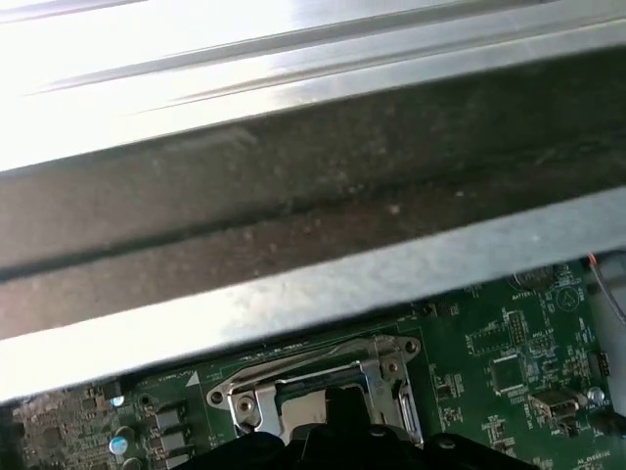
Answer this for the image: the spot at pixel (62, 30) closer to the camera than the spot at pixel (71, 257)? nope
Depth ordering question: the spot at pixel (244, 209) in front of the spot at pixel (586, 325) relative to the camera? yep
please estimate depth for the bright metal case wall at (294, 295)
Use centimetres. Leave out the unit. 3.4
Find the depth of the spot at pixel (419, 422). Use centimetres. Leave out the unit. 18.6
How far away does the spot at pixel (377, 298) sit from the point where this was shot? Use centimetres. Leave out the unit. 3.4
